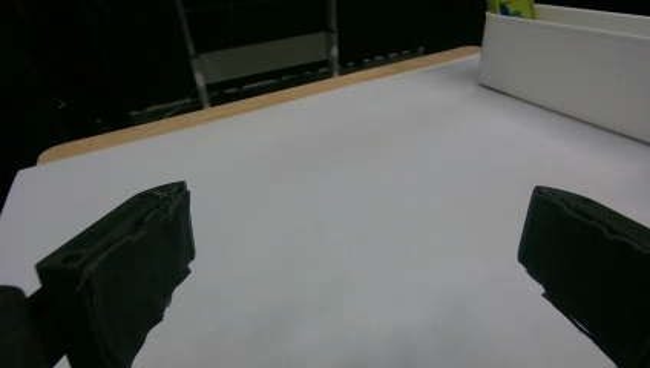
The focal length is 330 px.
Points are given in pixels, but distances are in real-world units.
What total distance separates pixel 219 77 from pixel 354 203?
1.623m

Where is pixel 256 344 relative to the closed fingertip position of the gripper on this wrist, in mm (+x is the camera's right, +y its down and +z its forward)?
(-48, 82, 73)

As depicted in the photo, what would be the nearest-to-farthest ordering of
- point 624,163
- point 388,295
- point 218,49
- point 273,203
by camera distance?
point 388,295
point 273,203
point 624,163
point 218,49

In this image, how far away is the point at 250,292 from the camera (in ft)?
0.705

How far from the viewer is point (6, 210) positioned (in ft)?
0.968

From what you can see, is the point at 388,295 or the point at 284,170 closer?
the point at 388,295

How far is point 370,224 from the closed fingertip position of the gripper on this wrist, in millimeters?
151

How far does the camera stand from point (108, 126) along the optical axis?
163.8cm

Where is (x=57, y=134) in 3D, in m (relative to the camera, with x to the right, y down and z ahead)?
(-0.963, -0.183, 1.188)

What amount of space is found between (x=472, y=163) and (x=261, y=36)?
1.854 metres

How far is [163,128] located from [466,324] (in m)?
0.427

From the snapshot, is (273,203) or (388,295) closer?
(388,295)

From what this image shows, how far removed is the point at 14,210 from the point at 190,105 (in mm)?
1867

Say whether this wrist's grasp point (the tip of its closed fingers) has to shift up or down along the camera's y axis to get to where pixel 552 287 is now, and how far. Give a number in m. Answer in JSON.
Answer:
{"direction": "down", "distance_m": 0.017}

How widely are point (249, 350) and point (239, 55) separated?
1.722 meters

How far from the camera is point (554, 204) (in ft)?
0.248

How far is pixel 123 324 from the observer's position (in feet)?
0.211

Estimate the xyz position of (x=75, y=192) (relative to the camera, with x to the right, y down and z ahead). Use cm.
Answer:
(-23.6, 0.7, 31.3)

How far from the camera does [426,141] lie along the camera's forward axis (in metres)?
0.357

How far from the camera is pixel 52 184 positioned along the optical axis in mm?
326

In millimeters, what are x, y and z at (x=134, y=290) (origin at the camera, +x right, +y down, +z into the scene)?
(-39, 22, 68)

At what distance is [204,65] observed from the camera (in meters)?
1.631

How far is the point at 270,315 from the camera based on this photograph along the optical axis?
20.1 cm

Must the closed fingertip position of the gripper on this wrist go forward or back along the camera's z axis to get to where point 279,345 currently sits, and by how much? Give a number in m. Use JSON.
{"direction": "forward", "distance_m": 0.072}

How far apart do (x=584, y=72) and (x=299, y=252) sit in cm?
36.0

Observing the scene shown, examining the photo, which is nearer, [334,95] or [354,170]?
[354,170]

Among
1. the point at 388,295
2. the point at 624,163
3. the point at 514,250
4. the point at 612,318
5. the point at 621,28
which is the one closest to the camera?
the point at 612,318
